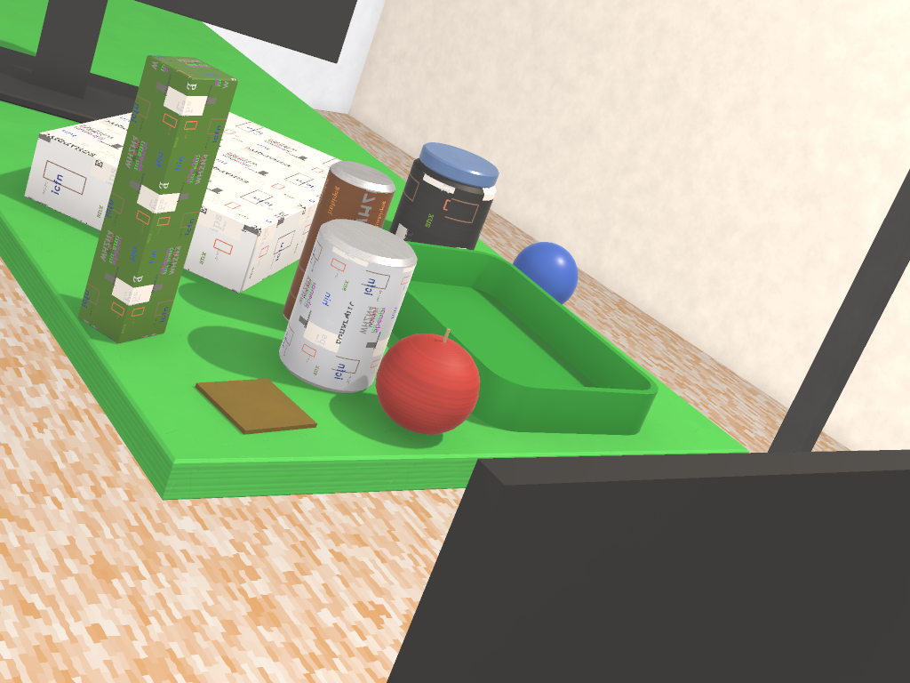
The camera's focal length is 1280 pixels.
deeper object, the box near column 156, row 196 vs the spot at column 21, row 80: The spot at column 21, row 80
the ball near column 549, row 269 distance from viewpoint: 1.23 m
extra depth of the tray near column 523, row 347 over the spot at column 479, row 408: 0.17 m
